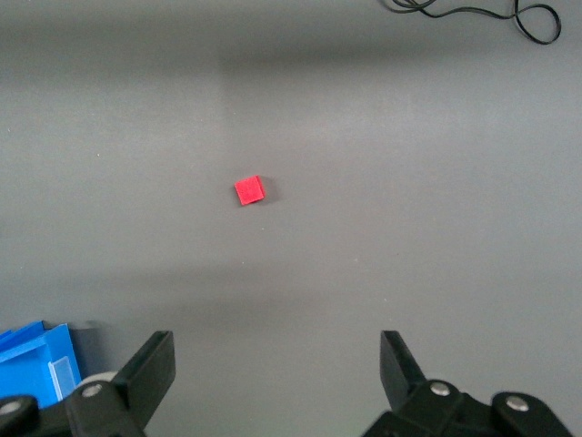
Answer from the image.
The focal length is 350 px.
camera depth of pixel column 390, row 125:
56.2 centimeters
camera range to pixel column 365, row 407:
63.2 centimeters
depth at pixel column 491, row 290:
59.8 centimeters
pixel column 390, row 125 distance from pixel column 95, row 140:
48.0 centimeters
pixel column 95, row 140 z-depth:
57.1 centimeters
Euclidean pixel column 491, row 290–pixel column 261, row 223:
40.9 centimeters
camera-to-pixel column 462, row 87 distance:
55.2 centimeters
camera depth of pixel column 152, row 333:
61.6 centimeters
